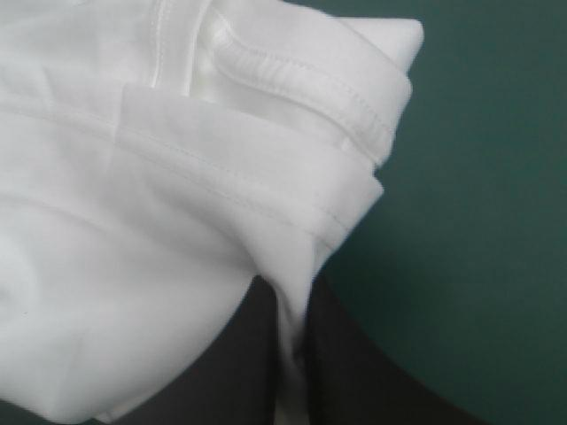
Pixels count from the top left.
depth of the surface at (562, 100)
17.6 cm

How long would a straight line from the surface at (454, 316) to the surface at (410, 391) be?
11.9 cm

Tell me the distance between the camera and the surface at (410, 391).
6.8 cm

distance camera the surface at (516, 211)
17.4 cm

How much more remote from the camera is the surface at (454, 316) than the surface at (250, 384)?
10.2 cm

